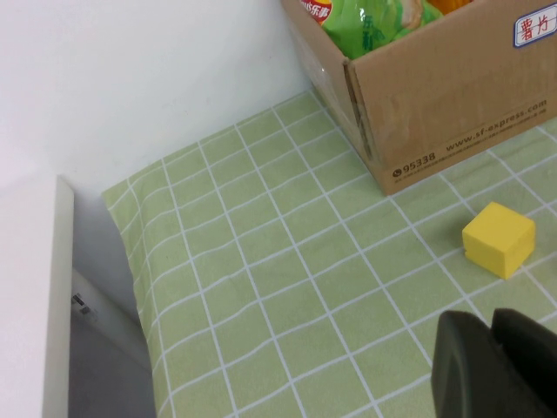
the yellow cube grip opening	51 millimetres
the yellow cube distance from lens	383 millimetres
